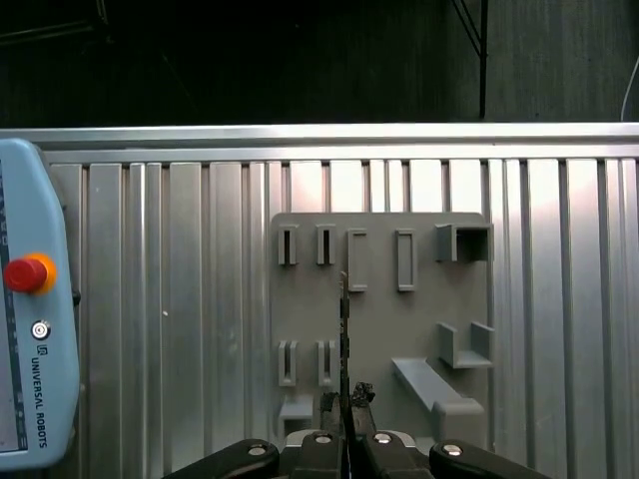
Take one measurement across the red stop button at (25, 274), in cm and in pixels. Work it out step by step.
Actual size ≈ 2.7 cm
Edges: (25, 258), (25, 291)
Apparent size = 291 − 258 = 33 px
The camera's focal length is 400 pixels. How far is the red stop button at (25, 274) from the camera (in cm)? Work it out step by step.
Depth = focal length × actual size ÷ apparent size = 400 × 2.7 ÷ 33 = 32.7 cm
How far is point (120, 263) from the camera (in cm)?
38.2
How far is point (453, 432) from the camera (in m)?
0.241
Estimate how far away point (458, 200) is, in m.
0.389
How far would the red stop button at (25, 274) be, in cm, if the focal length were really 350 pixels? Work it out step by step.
Depth = focal length × actual size ÷ apparent size = 350 × 2.7 ÷ 33 = 28.6 cm
